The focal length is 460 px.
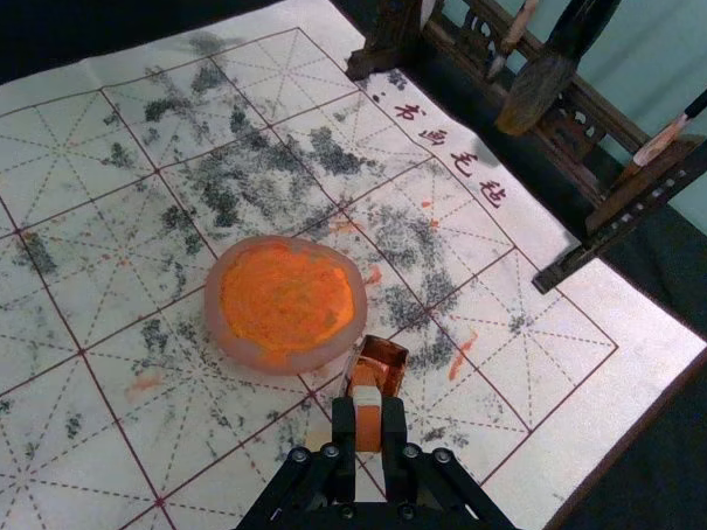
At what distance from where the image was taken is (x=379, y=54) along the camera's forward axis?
1.351 feet

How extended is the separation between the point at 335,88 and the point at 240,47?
0.319 feet

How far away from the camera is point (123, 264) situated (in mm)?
298

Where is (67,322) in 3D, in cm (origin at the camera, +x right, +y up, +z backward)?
(-17.4, -3.5, -27.5)

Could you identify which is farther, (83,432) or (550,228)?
(550,228)

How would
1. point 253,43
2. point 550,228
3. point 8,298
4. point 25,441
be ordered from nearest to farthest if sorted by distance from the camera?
point 25,441 → point 8,298 → point 550,228 → point 253,43

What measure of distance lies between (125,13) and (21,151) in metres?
0.18

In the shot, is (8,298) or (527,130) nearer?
(8,298)

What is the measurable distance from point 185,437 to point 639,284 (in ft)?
1.12

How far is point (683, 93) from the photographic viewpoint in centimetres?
36.7

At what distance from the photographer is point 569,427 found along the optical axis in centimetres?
29.3

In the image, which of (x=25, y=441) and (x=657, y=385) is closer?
(x=25, y=441)

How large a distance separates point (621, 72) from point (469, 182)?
0.17m

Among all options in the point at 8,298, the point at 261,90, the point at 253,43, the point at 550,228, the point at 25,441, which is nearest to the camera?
the point at 25,441

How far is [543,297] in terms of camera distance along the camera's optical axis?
0.34 metres

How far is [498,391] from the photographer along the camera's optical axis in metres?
0.30

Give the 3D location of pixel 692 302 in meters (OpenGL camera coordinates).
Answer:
(0.260, -0.029, -0.355)

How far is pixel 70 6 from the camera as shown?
404 mm

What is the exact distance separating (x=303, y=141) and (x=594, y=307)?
257 mm

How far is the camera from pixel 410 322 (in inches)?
12.30

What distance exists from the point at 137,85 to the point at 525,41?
30.2 centimetres

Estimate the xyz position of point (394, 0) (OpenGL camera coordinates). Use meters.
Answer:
(0.033, 0.216, -0.373)

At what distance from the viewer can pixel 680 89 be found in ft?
1.20
